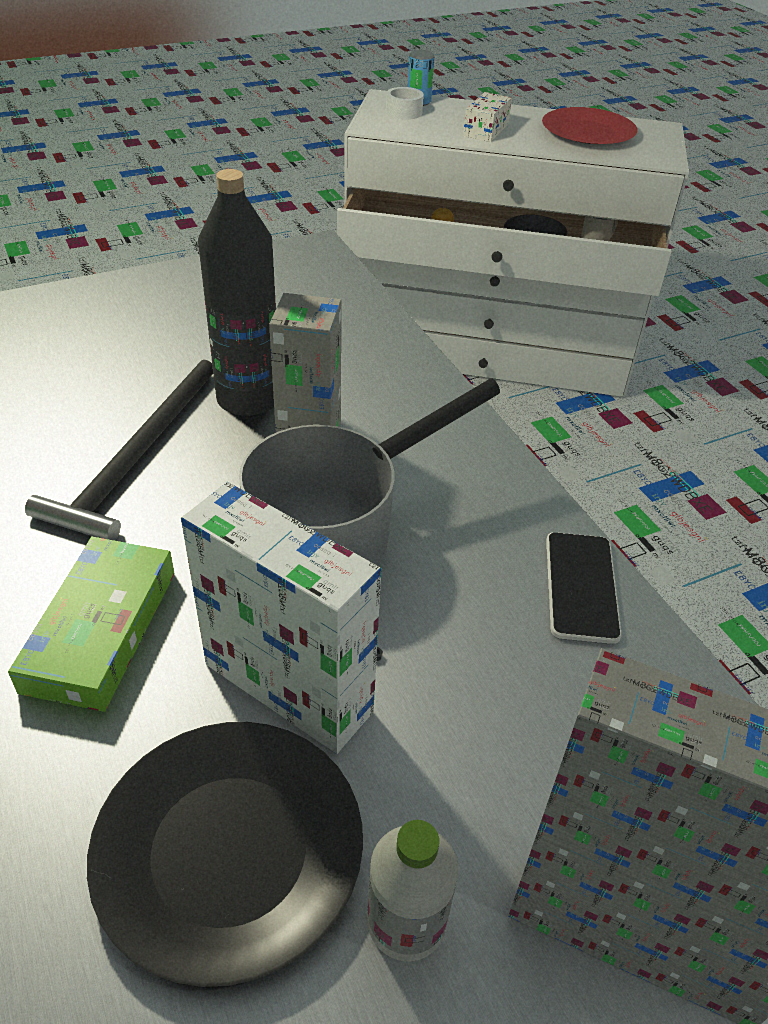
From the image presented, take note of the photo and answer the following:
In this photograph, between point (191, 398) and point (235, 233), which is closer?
point (235, 233)

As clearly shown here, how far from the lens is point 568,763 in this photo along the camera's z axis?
1.823ft

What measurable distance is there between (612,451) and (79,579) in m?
1.78

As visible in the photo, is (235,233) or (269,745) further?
(235,233)

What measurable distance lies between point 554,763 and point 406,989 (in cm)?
24.4

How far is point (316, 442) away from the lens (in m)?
1.04

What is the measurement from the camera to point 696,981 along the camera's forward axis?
0.67 metres

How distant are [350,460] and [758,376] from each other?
6.749ft

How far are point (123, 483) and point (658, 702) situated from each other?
0.75 metres

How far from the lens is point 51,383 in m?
1.22

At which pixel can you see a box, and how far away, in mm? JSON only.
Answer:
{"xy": [93, 624], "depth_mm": 881}

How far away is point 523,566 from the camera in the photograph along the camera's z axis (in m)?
1.01

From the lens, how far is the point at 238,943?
69.9 centimetres

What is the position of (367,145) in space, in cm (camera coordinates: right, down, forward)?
(-4.1, -91.9, 221.8)

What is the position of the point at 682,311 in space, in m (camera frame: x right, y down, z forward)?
(0.996, -0.669, 2.953)

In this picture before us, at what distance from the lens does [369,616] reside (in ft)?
2.44

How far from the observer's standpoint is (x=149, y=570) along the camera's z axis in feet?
3.07

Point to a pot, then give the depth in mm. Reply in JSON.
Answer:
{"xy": [342, 474], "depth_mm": 1073}

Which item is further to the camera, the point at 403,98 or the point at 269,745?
the point at 403,98
